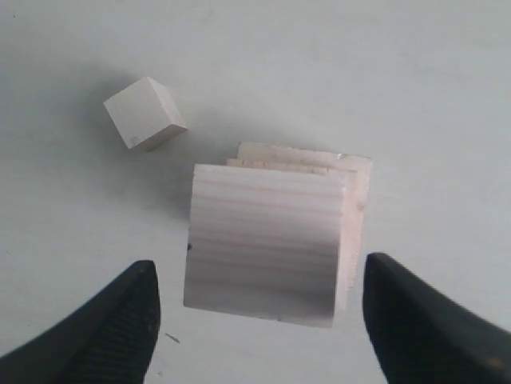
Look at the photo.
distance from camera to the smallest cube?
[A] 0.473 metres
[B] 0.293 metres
[B] 0.293 metres

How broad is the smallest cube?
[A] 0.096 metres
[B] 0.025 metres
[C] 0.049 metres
[C] 0.049 metres

